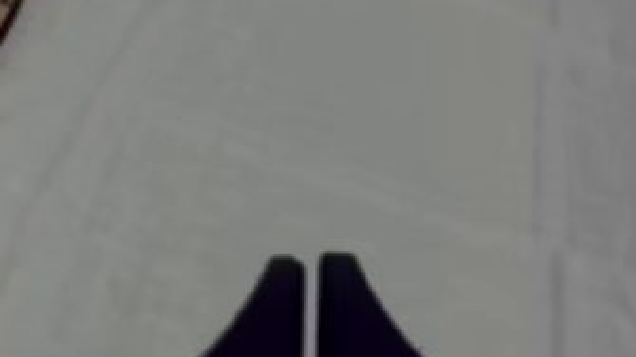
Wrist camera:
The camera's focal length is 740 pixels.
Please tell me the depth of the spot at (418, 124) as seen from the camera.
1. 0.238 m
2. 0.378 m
2.
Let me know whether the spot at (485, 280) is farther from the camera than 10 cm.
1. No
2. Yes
2.
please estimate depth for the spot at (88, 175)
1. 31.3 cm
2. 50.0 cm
1.
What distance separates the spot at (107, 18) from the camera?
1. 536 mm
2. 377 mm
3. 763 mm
2.
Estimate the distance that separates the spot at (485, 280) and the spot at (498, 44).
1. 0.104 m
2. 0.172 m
2.
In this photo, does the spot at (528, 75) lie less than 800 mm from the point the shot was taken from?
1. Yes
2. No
1.
